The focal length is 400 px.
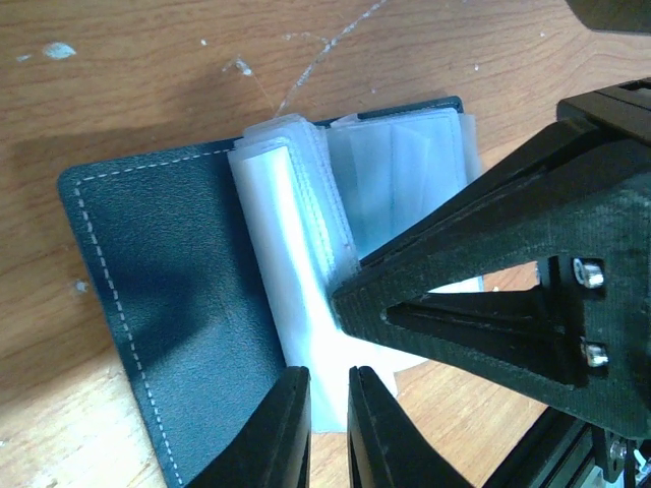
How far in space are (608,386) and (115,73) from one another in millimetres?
144

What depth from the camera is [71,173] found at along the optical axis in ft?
0.324

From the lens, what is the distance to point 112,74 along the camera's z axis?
0.105 m

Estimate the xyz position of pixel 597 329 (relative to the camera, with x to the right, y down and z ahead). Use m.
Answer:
(0.059, 0.018, 0.085)

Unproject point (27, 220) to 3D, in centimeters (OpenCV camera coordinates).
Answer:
(-7.3, -0.6, 9.8)

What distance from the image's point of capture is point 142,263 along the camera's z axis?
10.8cm

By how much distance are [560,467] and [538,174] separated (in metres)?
0.290

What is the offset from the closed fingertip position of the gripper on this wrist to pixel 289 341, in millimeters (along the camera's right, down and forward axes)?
(-11, -6, 23)

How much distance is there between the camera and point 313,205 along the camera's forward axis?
0.107 m

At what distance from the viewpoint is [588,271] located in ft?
0.260

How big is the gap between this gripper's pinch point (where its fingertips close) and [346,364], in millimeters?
26

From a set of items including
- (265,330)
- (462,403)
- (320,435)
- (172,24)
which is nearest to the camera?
(172,24)

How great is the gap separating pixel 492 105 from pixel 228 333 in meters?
0.169

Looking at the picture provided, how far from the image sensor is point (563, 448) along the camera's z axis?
0.934 feet

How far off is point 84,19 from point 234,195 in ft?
0.192

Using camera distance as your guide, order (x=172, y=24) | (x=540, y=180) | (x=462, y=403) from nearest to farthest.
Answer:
(x=540, y=180)
(x=172, y=24)
(x=462, y=403)

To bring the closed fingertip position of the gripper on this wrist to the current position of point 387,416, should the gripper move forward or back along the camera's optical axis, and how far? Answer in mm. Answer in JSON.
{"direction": "back", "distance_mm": 27}

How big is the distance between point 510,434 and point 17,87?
0.283 meters

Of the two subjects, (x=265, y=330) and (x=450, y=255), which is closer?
(x=450, y=255)

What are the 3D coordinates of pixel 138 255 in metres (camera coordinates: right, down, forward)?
(-0.049, 0.003, 0.107)

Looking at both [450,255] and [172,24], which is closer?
[450,255]

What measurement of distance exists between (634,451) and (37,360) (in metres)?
0.447

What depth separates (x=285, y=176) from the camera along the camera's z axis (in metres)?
0.102

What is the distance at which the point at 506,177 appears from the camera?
0.324 feet

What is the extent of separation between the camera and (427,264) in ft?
0.310

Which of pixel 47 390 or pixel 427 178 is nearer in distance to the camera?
pixel 47 390

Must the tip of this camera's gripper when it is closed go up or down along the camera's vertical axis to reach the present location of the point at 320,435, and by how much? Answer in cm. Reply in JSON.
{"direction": "down", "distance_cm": 4.1}
